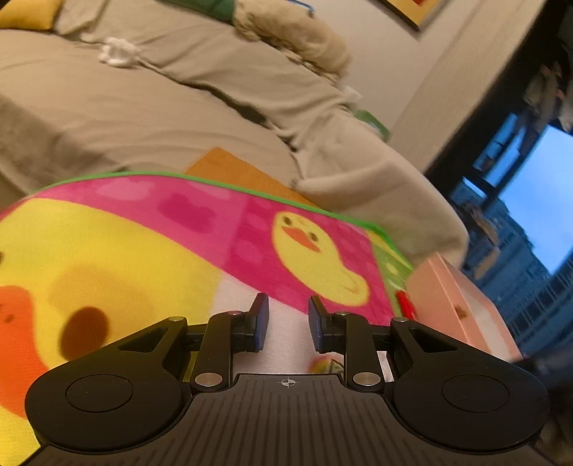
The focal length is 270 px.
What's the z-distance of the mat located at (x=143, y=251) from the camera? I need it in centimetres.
~14.2 centimetres
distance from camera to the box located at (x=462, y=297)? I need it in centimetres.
~24.5 centimetres
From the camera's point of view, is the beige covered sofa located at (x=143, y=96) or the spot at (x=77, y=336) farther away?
the beige covered sofa located at (x=143, y=96)
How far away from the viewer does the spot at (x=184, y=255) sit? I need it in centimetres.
~15.9 centimetres
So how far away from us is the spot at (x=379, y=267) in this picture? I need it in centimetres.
~34.3 centimetres
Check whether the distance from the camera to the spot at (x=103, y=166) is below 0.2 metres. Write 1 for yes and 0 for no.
0
